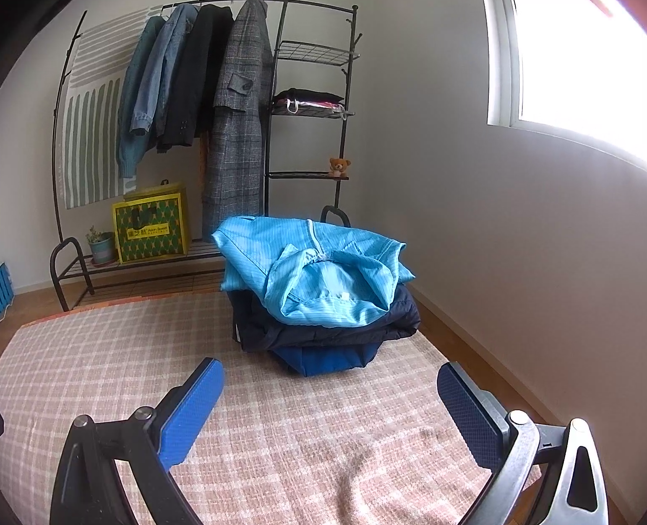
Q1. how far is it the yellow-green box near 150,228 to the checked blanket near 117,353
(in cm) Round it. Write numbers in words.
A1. Sixty-nine centimetres.

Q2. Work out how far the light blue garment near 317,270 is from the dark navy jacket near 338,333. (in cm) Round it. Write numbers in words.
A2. Ten centimetres.

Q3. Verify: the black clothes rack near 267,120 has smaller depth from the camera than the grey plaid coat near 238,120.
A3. No.

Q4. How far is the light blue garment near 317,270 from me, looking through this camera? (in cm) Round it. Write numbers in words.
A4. Thirty-nine centimetres.

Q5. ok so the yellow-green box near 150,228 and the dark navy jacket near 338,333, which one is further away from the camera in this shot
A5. The yellow-green box.

